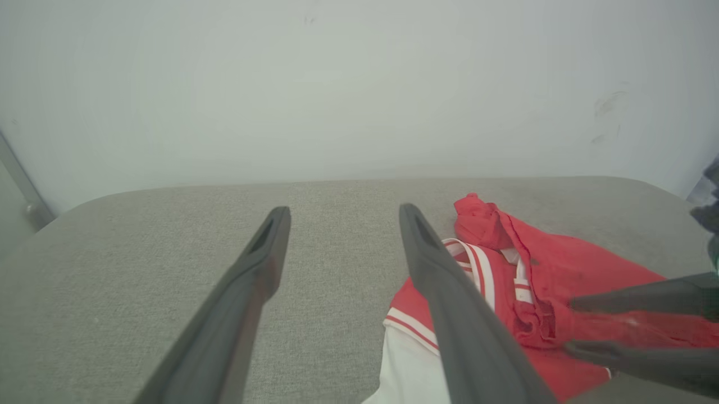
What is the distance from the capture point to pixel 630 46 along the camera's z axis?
1.953ft

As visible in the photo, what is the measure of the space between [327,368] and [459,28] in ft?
1.998

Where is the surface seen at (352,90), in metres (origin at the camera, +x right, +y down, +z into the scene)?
(-0.010, -0.215, 0.569)

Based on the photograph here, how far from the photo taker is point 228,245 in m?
0.320

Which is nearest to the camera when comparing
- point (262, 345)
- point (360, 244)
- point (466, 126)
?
point (262, 345)

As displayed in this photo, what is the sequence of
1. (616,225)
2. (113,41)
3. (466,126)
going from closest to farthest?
(616,225) < (113,41) < (466,126)

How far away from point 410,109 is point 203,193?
0.442 m

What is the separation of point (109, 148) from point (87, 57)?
0.183m

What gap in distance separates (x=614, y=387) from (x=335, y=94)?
1.870 ft

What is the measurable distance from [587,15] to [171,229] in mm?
864

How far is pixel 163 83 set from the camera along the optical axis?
519 mm

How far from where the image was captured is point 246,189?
45.4 centimetres

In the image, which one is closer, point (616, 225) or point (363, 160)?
point (616, 225)

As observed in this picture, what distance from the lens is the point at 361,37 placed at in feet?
1.714

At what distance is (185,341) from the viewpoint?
5.7 cm

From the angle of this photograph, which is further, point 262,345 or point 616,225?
point 616,225

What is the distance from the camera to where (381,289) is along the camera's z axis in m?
0.272

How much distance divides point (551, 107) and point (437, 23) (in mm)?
357

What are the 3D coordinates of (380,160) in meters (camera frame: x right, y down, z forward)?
(0.055, -0.082, 0.661)

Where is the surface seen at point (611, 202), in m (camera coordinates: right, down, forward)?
(0.427, 0.014, 0.445)

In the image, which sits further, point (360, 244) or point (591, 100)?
point (591, 100)

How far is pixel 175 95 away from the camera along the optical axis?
53.2 cm

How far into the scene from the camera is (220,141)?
0.590 metres
